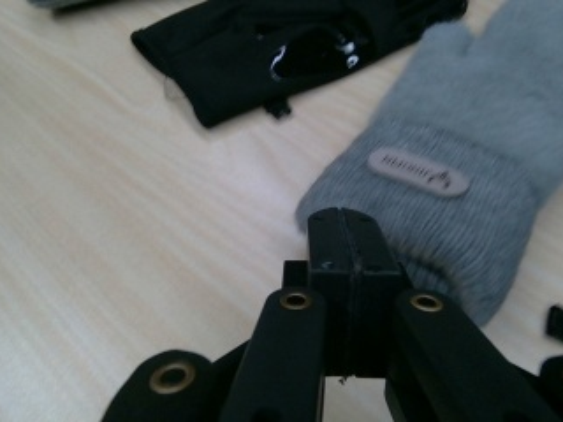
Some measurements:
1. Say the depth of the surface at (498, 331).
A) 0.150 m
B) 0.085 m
A
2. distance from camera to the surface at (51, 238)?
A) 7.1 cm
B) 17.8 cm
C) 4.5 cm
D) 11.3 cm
B
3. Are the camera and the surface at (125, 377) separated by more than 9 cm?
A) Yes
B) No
A
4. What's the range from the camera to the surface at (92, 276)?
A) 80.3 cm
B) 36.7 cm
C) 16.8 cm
C
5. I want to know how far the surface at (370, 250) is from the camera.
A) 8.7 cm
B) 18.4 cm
A
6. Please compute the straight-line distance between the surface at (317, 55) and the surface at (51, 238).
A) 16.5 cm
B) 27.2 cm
A
